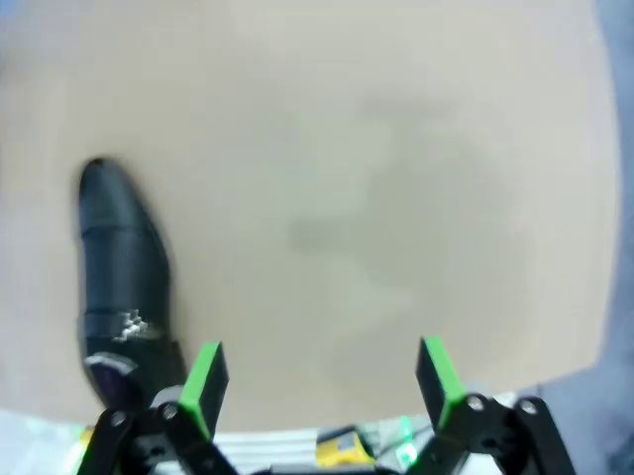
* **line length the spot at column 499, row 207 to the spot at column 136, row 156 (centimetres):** 36
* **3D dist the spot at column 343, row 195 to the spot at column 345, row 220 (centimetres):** 2
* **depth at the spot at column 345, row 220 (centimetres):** 32
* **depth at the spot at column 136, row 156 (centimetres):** 31
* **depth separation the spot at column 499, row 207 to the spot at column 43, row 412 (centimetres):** 9
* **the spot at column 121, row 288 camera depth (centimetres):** 29
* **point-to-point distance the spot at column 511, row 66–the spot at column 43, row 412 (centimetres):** 78
